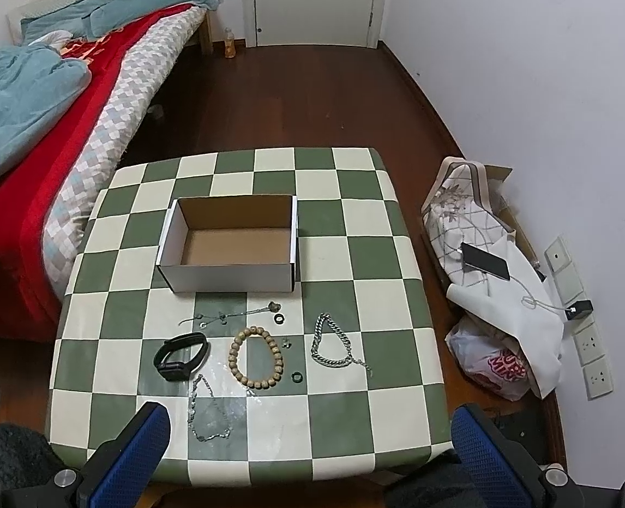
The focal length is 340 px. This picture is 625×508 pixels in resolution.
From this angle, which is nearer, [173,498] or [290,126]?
[173,498]

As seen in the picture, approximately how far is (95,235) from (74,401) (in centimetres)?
29.9

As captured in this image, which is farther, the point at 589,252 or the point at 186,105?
the point at 186,105

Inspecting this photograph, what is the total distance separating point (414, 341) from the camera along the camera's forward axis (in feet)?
1.442

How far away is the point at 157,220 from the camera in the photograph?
54.5cm

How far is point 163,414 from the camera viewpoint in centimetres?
9.6

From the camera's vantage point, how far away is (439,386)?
1.326 ft

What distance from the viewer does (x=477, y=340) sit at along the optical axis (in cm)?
79.2

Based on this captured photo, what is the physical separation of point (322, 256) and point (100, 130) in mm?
682

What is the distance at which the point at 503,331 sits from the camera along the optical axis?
2.191ft

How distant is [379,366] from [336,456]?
13.1 cm

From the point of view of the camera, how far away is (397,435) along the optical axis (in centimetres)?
36.4

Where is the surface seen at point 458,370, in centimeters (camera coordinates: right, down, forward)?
(42.3, 32.1, 85.5)

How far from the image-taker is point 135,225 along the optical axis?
539 millimetres

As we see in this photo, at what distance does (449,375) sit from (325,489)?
1.517 ft

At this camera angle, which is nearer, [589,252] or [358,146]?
[589,252]

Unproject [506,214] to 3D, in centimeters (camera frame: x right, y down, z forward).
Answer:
(63.1, -15.1, 96.7)

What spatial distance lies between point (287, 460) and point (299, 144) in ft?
4.174

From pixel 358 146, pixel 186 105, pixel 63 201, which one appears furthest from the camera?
pixel 186 105

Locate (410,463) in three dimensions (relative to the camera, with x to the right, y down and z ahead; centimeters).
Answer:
(12.7, 25.8, 35.0)

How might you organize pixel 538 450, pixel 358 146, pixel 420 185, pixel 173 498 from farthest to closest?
pixel 358 146 → pixel 420 185 → pixel 538 450 → pixel 173 498

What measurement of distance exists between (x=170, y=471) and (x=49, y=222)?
1.695 feet

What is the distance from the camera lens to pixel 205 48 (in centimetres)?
201.2
